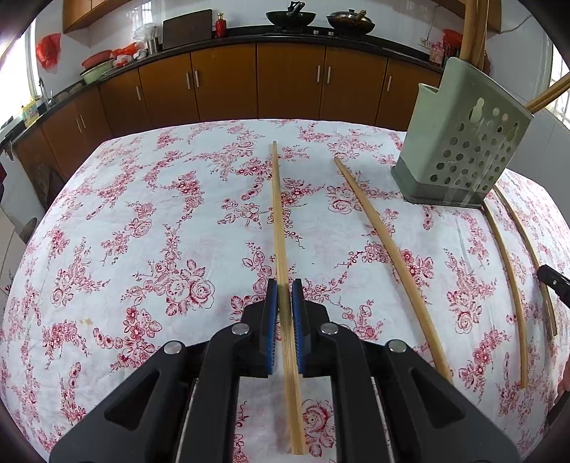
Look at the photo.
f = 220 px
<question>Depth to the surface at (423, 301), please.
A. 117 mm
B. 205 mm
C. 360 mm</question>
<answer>A.</answer>
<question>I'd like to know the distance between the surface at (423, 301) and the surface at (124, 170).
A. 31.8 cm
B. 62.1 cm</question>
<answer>A.</answer>
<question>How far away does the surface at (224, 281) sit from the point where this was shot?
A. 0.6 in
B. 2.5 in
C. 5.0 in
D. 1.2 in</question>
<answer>C.</answer>
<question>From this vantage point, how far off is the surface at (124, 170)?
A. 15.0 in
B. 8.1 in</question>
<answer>B.</answer>
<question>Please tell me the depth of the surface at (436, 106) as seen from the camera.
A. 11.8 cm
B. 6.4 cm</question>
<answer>A.</answer>
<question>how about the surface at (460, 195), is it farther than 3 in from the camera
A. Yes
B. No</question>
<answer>A.</answer>
